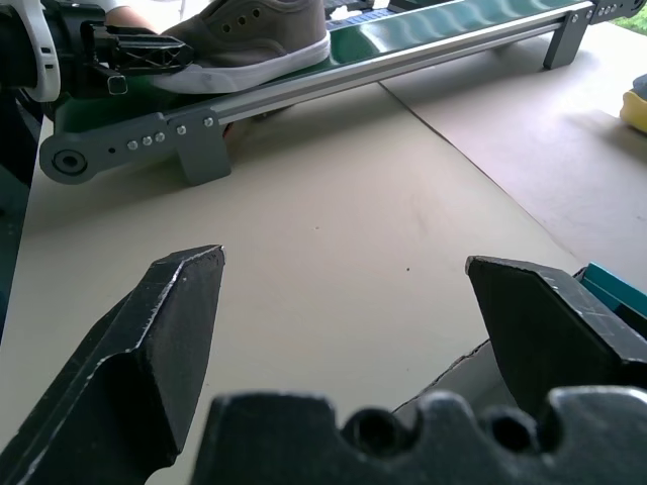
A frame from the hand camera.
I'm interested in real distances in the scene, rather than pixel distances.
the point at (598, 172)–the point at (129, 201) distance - 0.419 meters
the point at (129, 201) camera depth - 0.355 meters
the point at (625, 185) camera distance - 0.336 meters
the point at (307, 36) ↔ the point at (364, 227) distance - 0.176 meters
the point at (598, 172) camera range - 0.351 meters
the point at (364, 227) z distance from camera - 0.316 meters
